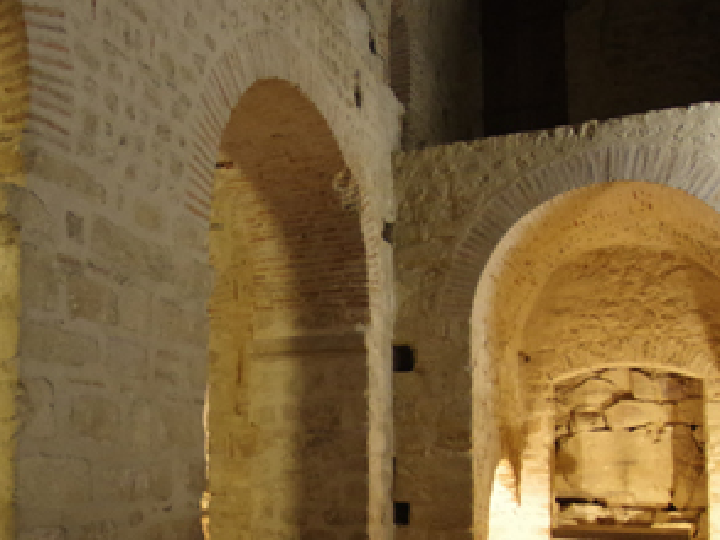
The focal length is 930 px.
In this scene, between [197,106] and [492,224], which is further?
[492,224]

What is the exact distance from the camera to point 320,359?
24.0ft

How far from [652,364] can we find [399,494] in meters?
4.19

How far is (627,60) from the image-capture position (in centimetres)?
1199

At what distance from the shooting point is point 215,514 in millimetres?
7477

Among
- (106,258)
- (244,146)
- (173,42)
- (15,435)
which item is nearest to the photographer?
(15,435)

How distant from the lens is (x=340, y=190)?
23.7ft

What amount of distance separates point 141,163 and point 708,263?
6.10 m

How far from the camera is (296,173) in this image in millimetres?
7134

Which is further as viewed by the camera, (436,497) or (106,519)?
(436,497)

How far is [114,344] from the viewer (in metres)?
3.84

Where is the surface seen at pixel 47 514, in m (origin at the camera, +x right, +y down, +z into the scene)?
(-1.17, 0.91, 3.28)

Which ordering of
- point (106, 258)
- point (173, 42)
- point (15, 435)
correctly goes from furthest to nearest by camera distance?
1. point (173, 42)
2. point (106, 258)
3. point (15, 435)

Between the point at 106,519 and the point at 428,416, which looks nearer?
the point at 106,519

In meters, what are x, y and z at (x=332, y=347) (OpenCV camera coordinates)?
(-0.23, 0.62, 7.27)

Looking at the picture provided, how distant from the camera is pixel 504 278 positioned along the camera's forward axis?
880 cm

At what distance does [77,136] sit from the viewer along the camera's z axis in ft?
12.3

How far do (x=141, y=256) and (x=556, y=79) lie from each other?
28.5 feet

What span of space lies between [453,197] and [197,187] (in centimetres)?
356

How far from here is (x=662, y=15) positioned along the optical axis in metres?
11.9

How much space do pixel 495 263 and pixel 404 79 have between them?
2069 millimetres

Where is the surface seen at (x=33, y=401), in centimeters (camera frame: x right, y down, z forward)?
(-121, 48, 328)

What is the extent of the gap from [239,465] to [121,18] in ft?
13.8
